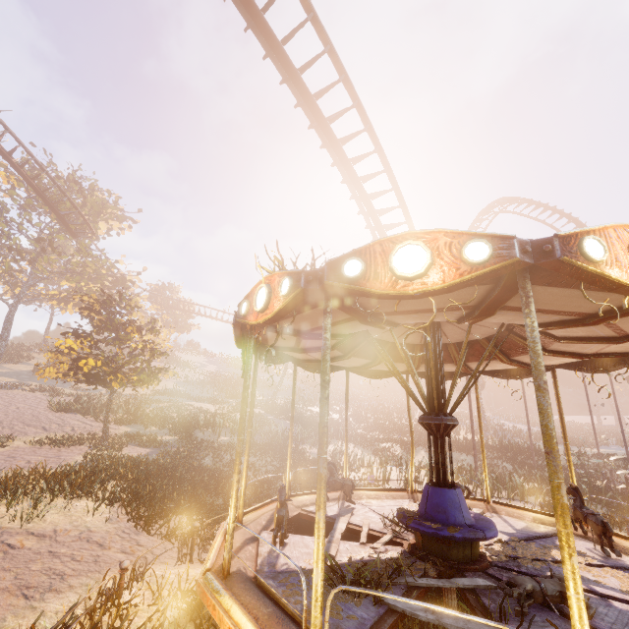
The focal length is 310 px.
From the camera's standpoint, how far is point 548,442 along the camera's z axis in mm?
2451

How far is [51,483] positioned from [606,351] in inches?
489

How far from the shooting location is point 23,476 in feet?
27.3

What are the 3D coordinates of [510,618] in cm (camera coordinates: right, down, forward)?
(226, 351, 362)

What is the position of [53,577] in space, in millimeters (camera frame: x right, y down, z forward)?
(-4064, 4095, 4898)

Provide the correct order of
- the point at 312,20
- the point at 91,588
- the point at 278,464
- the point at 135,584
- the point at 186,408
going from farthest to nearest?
the point at 186,408 → the point at 278,464 → the point at 312,20 → the point at 135,584 → the point at 91,588

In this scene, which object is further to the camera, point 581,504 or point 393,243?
point 581,504

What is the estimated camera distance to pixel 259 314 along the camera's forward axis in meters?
4.22

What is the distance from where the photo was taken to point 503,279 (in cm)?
306

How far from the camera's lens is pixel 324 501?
2.98m

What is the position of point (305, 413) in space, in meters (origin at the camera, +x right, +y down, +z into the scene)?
(-1.04, 10.98, 34.97)

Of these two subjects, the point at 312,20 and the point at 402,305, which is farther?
the point at 312,20

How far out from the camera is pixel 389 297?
3.09 meters

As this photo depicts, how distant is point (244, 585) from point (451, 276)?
4.37 metres

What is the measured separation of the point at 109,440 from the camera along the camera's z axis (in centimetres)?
1642

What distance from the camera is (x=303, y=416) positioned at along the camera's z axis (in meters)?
31.5

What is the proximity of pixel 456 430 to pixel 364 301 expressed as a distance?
1511 inches

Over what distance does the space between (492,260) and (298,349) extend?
454 cm

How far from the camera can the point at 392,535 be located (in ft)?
19.7

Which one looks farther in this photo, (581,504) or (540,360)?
(581,504)

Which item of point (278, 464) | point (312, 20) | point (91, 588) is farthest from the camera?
point (278, 464)

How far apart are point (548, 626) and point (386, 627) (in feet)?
6.08

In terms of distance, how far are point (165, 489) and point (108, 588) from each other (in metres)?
4.57
